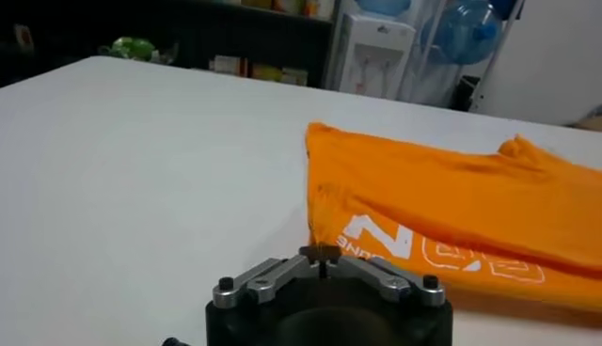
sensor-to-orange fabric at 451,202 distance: 37.0 cm
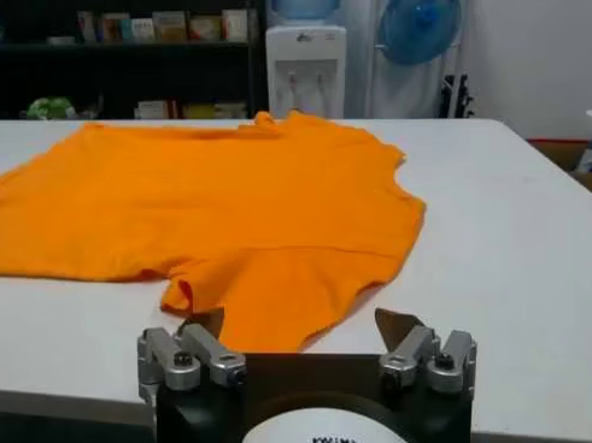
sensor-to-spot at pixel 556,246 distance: 36.2 cm
